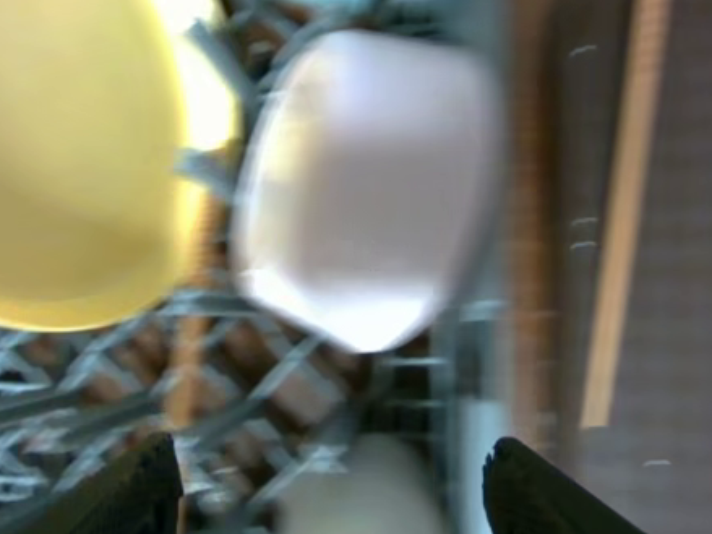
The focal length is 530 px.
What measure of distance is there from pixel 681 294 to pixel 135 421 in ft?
0.918

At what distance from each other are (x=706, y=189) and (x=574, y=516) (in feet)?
0.814

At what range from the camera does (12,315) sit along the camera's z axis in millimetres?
155

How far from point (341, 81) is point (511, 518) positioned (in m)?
0.134

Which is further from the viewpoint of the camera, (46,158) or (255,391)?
(255,391)

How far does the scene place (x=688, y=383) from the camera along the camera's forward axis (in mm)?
252

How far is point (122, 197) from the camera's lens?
205mm

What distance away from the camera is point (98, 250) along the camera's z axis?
0.194 meters

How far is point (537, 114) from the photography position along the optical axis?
0.268 metres

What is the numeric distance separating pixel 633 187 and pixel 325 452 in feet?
0.639

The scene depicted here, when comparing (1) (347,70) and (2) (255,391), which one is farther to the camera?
(2) (255,391)

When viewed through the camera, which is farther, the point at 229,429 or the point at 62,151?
the point at 229,429

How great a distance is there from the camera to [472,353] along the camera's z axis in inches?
6.81

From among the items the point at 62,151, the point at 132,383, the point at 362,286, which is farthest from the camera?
the point at 132,383

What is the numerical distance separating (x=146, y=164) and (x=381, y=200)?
0.113m

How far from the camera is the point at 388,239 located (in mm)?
157

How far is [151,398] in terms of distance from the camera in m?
0.273

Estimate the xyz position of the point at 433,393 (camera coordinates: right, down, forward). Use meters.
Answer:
(0.037, 0.060, 0.252)

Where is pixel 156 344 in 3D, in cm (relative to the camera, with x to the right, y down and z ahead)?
(-10.7, 4.2, 27.8)

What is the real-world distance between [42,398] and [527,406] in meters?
0.242

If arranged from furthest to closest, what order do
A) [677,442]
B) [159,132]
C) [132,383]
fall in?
[132,383] > [677,442] > [159,132]

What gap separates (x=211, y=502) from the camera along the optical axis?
10.54 inches

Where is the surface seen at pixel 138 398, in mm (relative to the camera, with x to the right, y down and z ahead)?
(-117, 70, 275)
